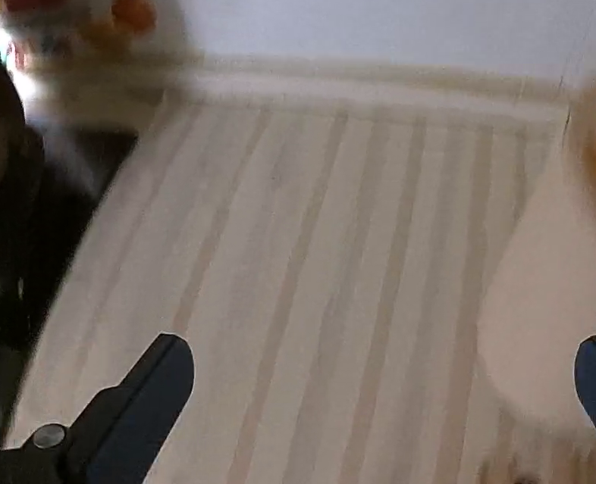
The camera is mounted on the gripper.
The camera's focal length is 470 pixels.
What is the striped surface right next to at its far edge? A pale wall with a ledge
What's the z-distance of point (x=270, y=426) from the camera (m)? Somewhere near 0.316 m.
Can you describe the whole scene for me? The view looks down on a light surface with brownish and grey stripes that runs back to a pale wall. Dark gripper fingers show at the lower left and right edges, and a pale rounded object is on the right. There is a dark area on the left and a blurry patch of orange and other colours in the upper left corner.
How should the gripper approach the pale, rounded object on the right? Move in slowly and close gently, since it is blurry, partly out of view and its material is unclear.
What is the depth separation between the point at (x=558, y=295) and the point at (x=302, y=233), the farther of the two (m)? It's 0.214 m farther away.
